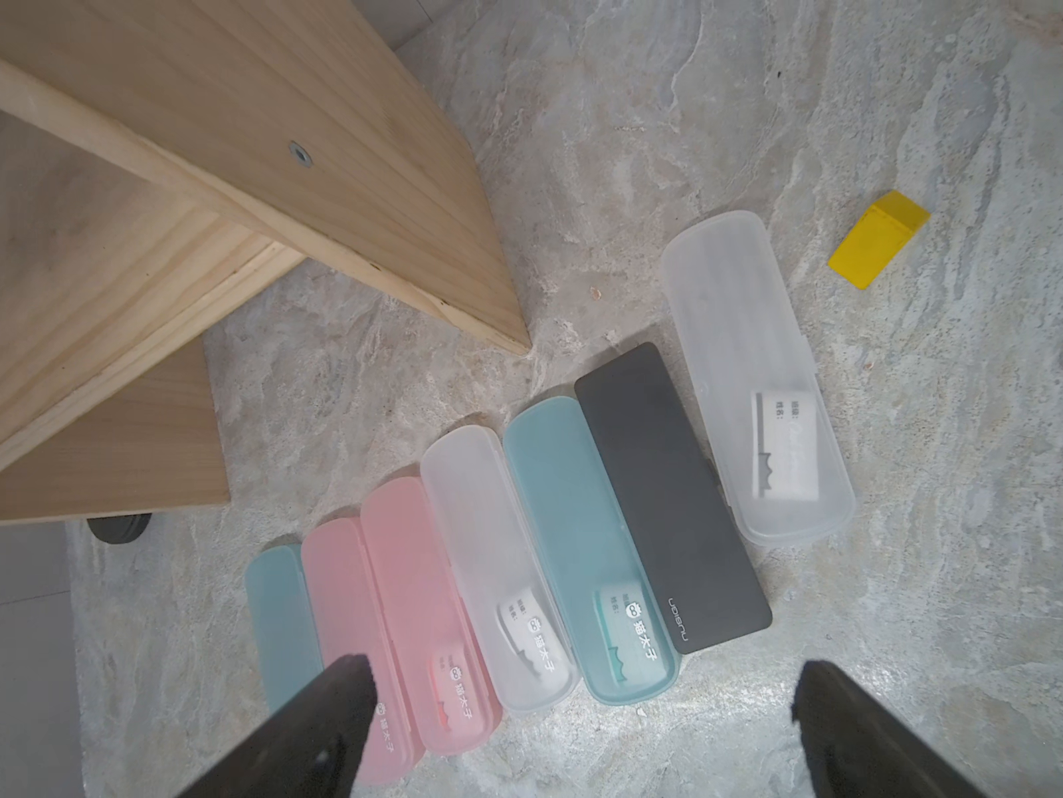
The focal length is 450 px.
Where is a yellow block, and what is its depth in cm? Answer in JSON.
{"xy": [895, 217], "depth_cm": 27.4}
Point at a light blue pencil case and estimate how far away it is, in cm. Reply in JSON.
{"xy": [630, 660], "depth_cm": 32.8}
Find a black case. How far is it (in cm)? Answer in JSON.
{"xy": [709, 596], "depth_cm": 30.5}
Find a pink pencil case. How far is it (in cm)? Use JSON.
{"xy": [457, 710], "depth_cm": 38.7}
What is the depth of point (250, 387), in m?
0.496
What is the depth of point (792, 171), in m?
0.321
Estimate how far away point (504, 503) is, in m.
0.384
